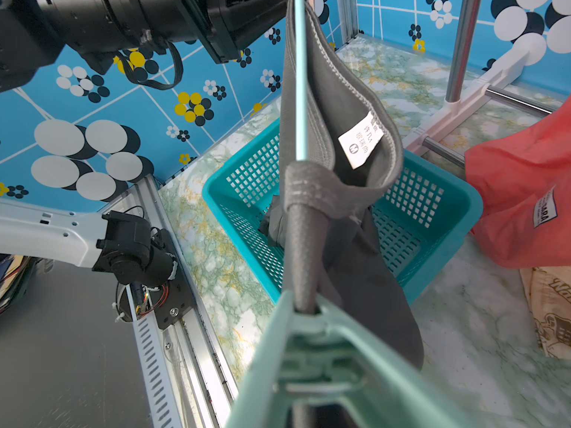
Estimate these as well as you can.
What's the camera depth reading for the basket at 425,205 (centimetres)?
From the look of it, the basket at 425,205 is 35.5 centimeters from the camera.

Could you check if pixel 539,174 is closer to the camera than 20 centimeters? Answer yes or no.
no

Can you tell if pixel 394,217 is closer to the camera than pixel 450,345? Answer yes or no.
no

